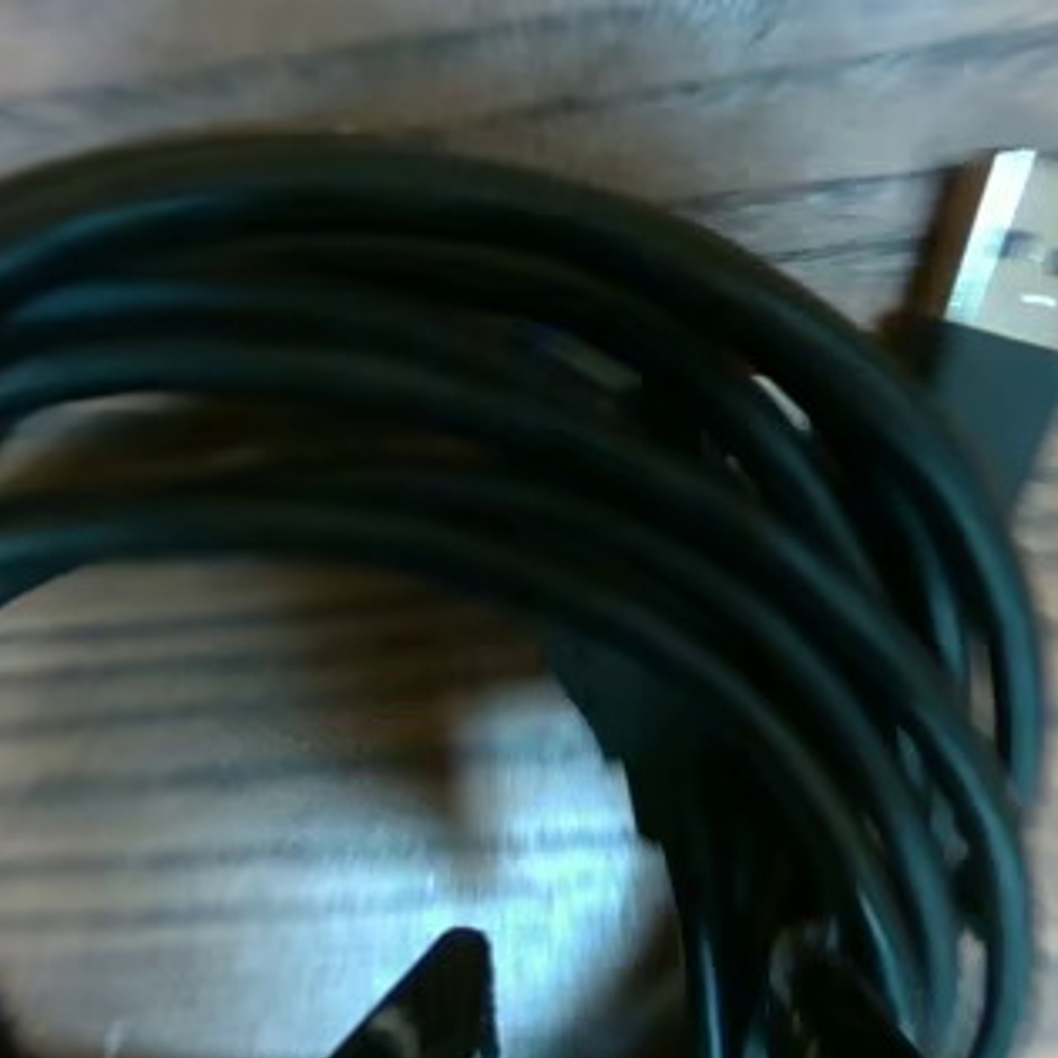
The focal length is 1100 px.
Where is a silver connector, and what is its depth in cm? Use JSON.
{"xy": [1026, 216], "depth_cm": 8.9}
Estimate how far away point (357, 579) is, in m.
0.094
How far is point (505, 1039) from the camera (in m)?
0.113
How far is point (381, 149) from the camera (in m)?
0.078
